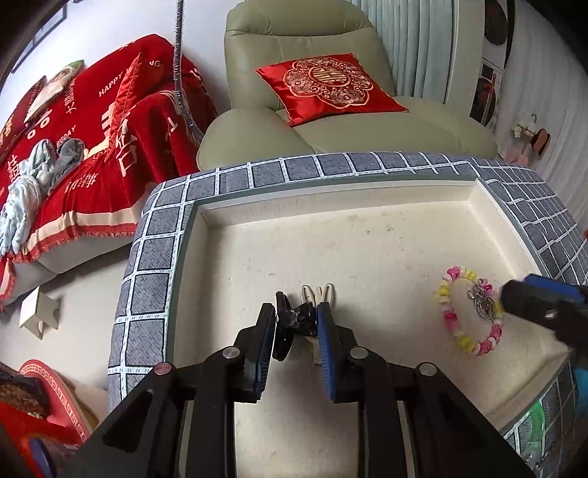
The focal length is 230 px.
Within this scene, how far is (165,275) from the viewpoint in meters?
0.17

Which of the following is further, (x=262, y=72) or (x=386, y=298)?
(x=262, y=72)

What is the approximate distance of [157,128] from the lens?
46.7 cm

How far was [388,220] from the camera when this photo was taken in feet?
0.62

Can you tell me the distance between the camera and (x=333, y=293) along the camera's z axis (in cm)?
15.1

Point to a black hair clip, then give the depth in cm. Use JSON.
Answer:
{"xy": [294, 321], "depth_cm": 12.4}

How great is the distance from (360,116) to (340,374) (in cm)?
68.9

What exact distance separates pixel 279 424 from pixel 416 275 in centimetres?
13.8

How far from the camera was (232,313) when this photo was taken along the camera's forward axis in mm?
146

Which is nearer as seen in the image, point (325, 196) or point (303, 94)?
point (325, 196)

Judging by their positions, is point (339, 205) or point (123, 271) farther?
point (123, 271)

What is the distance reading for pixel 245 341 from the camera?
8.5 cm

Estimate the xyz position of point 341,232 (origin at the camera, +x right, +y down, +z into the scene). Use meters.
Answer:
(0.036, -0.016, 0.183)

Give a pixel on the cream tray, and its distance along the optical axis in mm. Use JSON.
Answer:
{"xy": [368, 235], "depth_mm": 179}

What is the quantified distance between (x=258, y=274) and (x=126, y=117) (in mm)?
631

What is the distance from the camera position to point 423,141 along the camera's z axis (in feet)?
1.60

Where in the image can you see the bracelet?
(469, 311)

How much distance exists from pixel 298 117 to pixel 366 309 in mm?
631

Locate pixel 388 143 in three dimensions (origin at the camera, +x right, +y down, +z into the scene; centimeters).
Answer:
(22.5, -26.6, 48.0)

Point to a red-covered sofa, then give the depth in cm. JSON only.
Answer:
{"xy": [156, 138], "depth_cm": 48.1}

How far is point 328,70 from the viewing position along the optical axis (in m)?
0.60

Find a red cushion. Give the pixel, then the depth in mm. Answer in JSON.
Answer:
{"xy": [327, 86], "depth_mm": 579}
